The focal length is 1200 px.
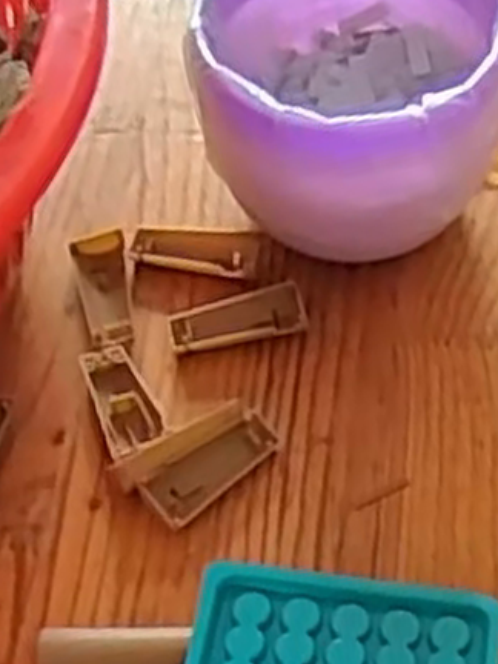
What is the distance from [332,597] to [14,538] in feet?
0.36

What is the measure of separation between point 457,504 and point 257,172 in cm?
13.3

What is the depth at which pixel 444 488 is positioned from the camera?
1.331 ft

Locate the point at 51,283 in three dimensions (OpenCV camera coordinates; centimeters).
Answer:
(-7.5, -1.8, 47.3)

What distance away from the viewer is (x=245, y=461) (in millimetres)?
415

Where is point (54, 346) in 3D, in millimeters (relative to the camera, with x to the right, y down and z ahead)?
(-71, 6, 455)

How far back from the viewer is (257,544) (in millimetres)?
400

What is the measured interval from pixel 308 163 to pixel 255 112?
2.3 centimetres

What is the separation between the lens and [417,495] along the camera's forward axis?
404 mm

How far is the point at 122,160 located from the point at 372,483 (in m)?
0.18

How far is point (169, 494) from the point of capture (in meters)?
0.41

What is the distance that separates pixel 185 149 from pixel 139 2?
8.7 centimetres

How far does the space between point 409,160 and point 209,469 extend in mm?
123

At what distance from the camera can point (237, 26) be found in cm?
45.9

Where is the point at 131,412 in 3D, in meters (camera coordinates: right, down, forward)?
(-0.041, 0.029, 0.429)

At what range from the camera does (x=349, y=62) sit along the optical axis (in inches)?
18.64

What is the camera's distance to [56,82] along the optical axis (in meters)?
0.36

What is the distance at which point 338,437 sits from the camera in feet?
1.38
